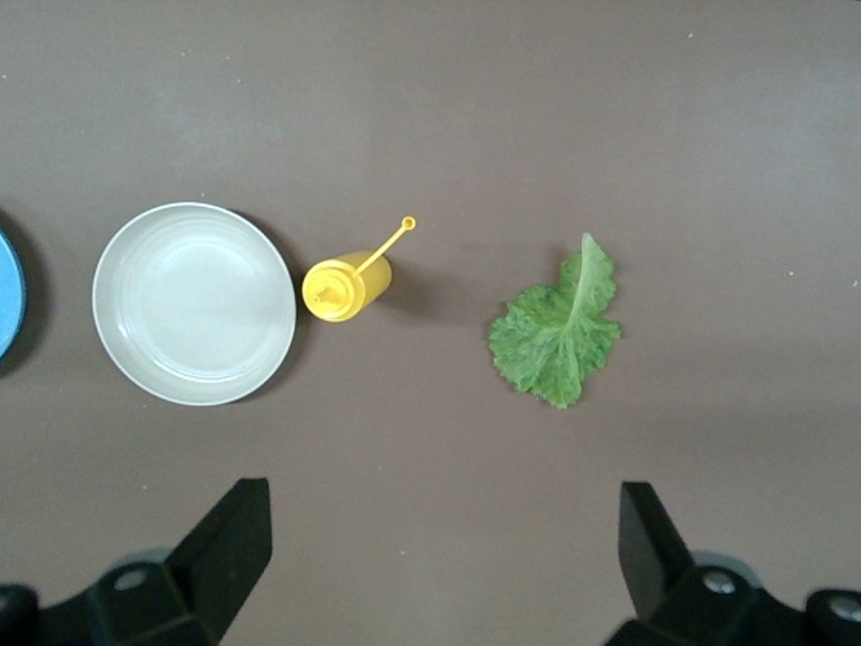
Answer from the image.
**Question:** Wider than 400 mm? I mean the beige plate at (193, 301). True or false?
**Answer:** False

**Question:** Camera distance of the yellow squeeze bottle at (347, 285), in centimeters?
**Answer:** 43.6

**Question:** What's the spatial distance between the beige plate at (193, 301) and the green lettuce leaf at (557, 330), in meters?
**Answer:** 0.359

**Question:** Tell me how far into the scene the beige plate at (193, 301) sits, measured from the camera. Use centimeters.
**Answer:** 58.8

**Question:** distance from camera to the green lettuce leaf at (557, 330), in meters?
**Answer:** 0.573

